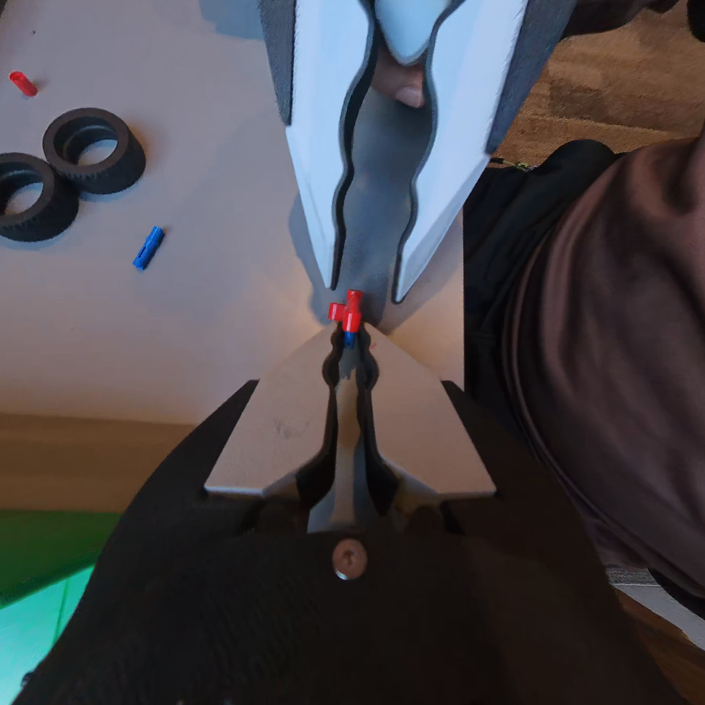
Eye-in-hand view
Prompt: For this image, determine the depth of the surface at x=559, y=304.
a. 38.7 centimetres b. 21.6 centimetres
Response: b.

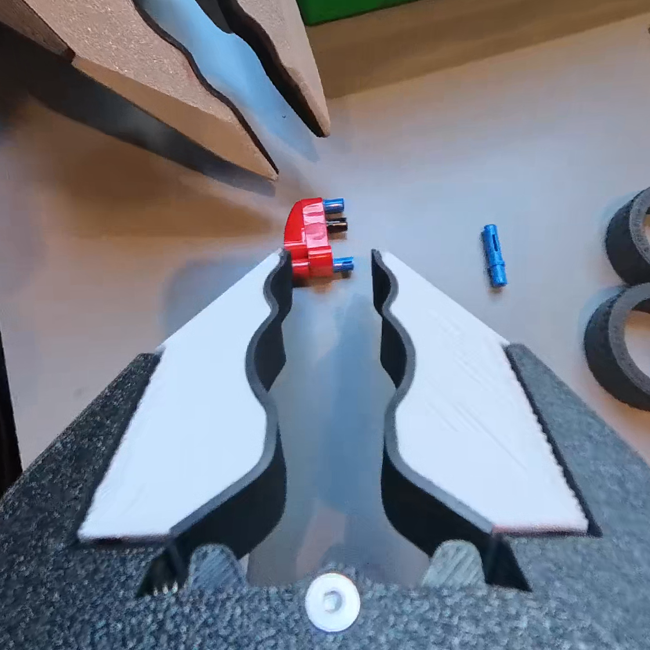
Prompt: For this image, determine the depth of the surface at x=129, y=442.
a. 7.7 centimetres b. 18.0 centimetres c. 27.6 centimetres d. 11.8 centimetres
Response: a.

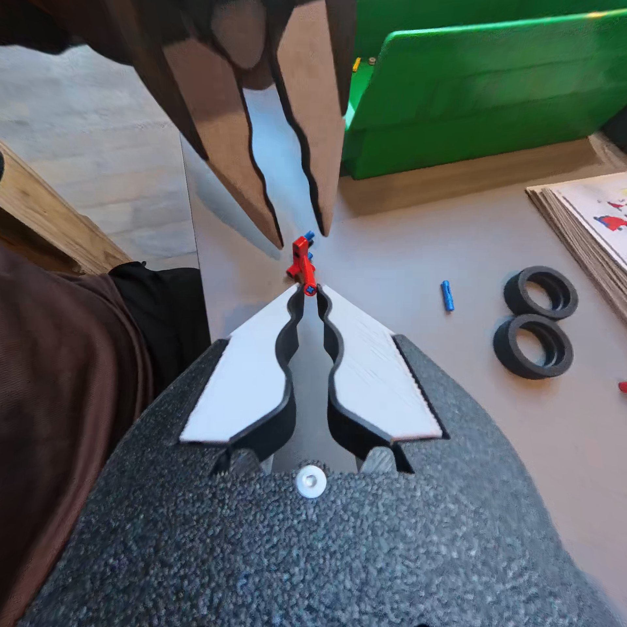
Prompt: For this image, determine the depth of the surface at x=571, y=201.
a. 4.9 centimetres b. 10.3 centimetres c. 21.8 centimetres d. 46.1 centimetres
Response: c.

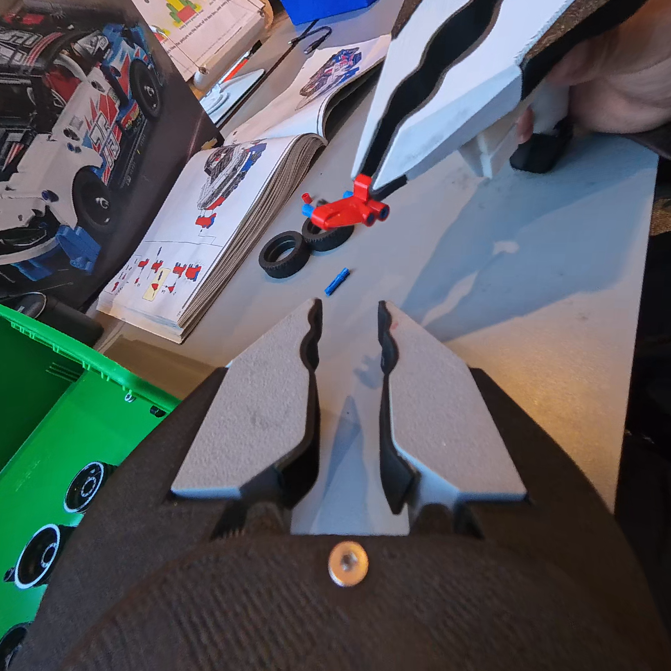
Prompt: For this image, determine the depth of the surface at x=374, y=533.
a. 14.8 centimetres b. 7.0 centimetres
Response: a.

